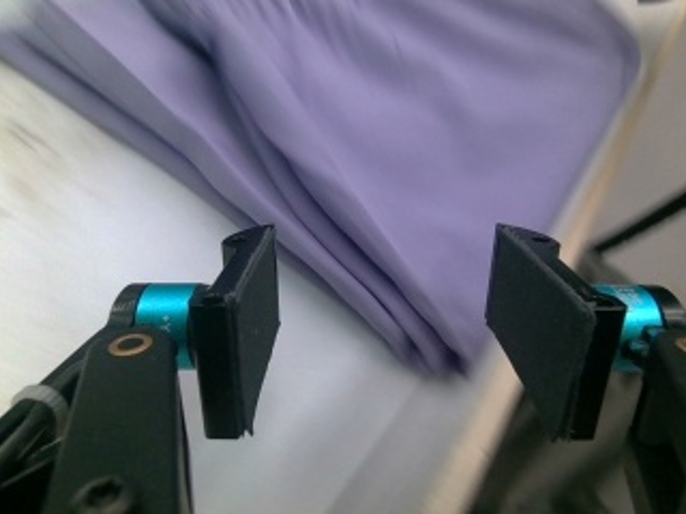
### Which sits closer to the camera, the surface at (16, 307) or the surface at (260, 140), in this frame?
Going with the surface at (16, 307).

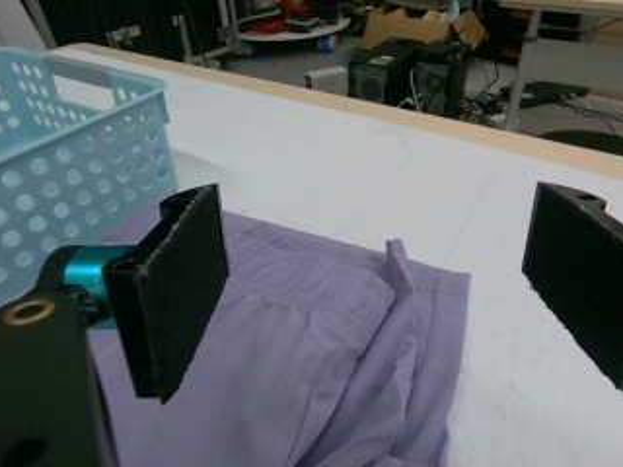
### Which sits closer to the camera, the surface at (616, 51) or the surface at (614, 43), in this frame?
Going with the surface at (616, 51).

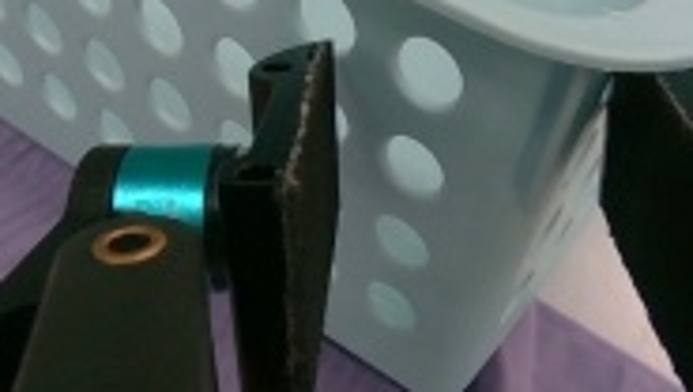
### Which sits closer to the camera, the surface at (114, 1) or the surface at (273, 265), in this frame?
Going with the surface at (273, 265).

